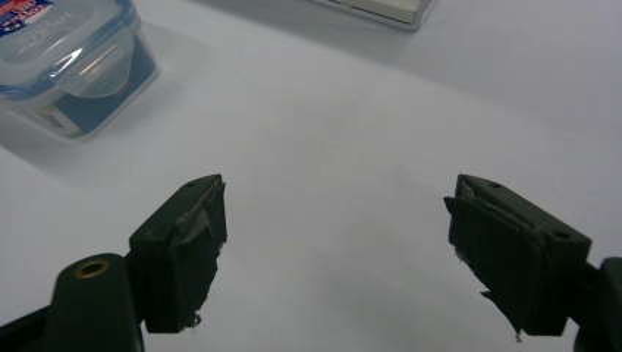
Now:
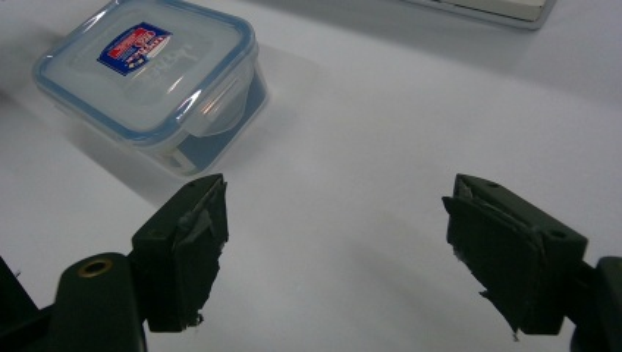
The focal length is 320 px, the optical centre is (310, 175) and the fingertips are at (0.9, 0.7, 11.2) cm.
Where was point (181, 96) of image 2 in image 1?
[57, 57]
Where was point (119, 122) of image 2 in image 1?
out of view
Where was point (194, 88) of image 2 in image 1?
[70, 50]
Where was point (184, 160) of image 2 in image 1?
[65, 121]
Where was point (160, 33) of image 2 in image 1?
[41, 2]
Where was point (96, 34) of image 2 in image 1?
out of view
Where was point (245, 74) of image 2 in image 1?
[125, 42]
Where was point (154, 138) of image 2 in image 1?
[26, 93]
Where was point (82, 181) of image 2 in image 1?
out of view
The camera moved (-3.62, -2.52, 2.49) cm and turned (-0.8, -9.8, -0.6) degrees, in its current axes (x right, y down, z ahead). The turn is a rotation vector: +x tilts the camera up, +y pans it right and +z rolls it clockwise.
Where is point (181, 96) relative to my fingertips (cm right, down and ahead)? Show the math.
Same point in image 1: (57, 57)
Lens distortion: small
With the camera's turn undone = (57, 57) rotated by (0.8, 9.8, 0.6) degrees = (136, 63)
Disparity in x = 136 - 181 = -45 px
Pixels from centre = 136 - 310 = -174 px
Depth = (focal length · move right - pixels from centre · move ahead) / disparity = (320 · (-3.62) - (-174) · 2.49) / (-45) = (-1158.4 - (-433.26)) / (-45) = -725.14 / (-45) = 16.1 cm
Right of the camera = (x - centre x) · depth / focal length = (181 - 310) · 16.1 / 320 = -6.5 cm
Down from the camera = (y - centre y) · depth / focal length = (96 - 175) · 16.1 / 320 = -4.0 cm
From the fingertips = (right, down, depth) - fingertips = (-6.5, -4.0, 16.1) - (0.9, 0.7, 11.2) = (-7.4, -4.7, 4.9) cm
Between the fingers? no
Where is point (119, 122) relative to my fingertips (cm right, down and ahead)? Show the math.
Same point in image 1: out of view, so can't triangulate
Depth ≈ 15.4 cm
Right of the camera = (x - centre x) · depth / focal length = (119 - 310) · 15.4 / 320 = -9.2 cm
Down from the camera = (y - centre y) · depth / focal length = (122 - 175) · 15.4 / 320 = -2.6 cm
From the fingertips = (right, down, depth) - fingertips = (-9.2, -2.6, 15.4) - (0.9, 0.7, 11.2) = (-10.1, -3.3, 4.2) cm
Between the fingers? no
